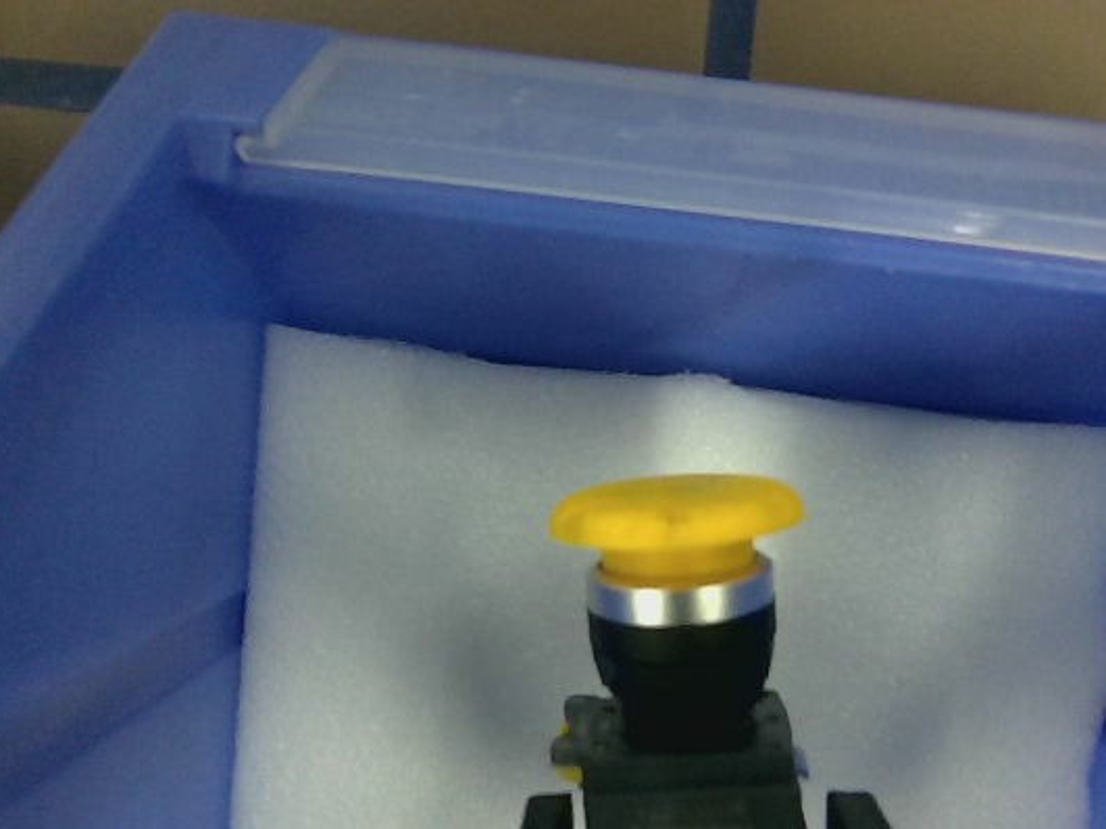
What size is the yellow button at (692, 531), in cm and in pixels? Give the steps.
Real size ≈ 3.5 cm
Endpoints: (550, 531), (780, 531)
Size in pixels = 780 - 550 = 230 px
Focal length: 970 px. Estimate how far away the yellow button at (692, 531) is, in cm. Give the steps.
Depth = focal length · real size / size in pixels = 970 · 3.5 / 230 = 14.8 cm
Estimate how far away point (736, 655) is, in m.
0.144
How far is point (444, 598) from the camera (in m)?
0.192
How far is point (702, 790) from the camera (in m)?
0.145
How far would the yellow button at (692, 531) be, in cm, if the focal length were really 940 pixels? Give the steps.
Depth = focal length · real size / size in pixels = 940 · 3.5 / 230 = 14.3 cm
